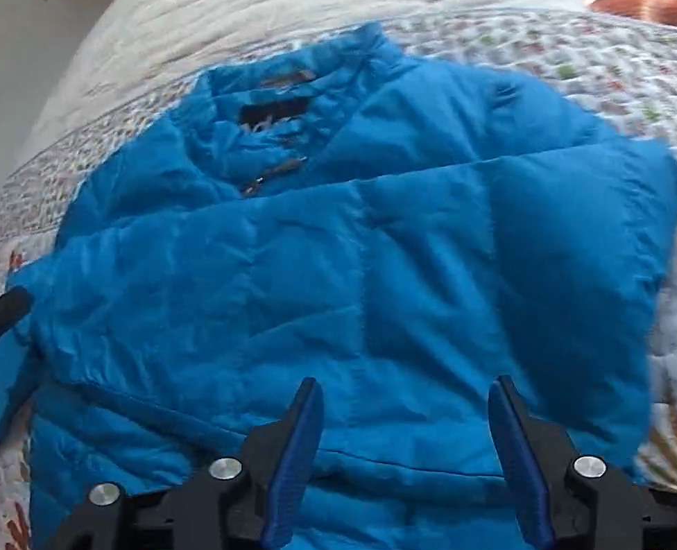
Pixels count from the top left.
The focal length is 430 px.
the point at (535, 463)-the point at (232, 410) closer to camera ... the point at (535, 463)
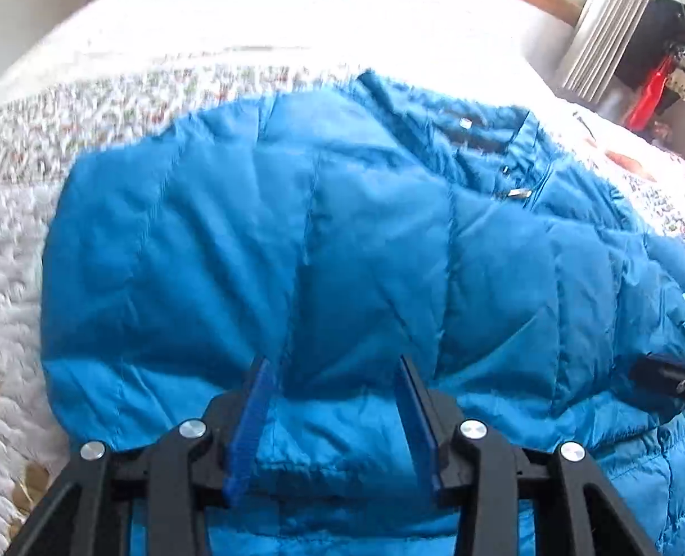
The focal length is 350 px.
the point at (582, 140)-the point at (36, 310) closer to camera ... the point at (36, 310)
